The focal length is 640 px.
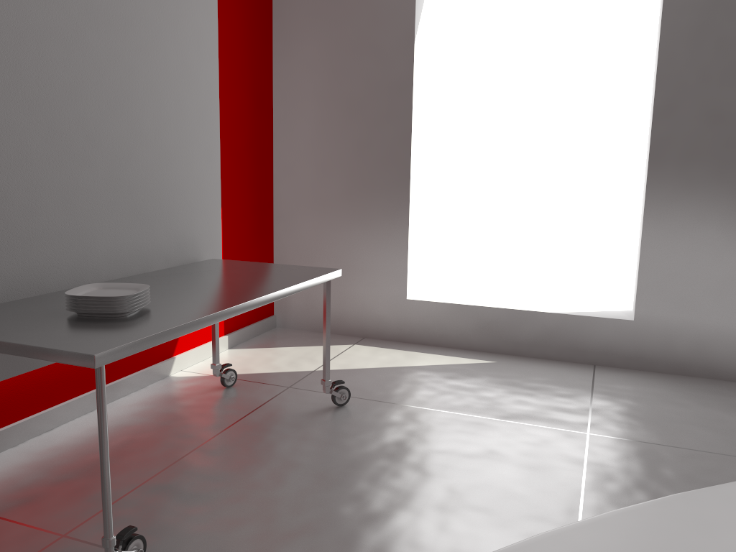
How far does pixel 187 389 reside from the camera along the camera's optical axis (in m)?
3.30

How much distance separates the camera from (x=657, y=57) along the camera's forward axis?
11.7 ft

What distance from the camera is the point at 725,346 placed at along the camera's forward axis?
3601 mm

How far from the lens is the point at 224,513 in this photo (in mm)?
2135

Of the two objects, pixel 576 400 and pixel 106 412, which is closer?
pixel 106 412

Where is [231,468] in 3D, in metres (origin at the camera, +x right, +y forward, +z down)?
(-0.52, 2.45, 0.74)

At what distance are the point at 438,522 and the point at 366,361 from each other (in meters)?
1.79

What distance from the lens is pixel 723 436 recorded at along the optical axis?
2849 millimetres

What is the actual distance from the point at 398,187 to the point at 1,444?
8.60ft

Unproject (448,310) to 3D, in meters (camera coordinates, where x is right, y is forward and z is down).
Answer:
(0.53, 4.15, 0.22)

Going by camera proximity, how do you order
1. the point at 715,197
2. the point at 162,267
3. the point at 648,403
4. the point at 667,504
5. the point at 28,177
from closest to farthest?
the point at 667,504, the point at 28,177, the point at 162,267, the point at 648,403, the point at 715,197

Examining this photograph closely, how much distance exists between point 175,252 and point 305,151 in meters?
1.58

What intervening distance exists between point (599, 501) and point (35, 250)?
2204mm

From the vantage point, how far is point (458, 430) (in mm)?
2861

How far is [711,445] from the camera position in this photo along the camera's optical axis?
9.04ft

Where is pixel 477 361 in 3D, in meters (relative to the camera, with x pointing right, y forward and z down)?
(0.67, 3.91, 0.52)

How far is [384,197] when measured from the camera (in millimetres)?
4190

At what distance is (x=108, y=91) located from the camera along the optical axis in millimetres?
2557

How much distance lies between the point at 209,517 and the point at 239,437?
637 millimetres

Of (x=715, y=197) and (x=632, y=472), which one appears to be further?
(x=715, y=197)

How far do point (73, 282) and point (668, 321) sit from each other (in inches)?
123

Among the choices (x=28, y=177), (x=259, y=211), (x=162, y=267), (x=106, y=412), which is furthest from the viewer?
(x=259, y=211)
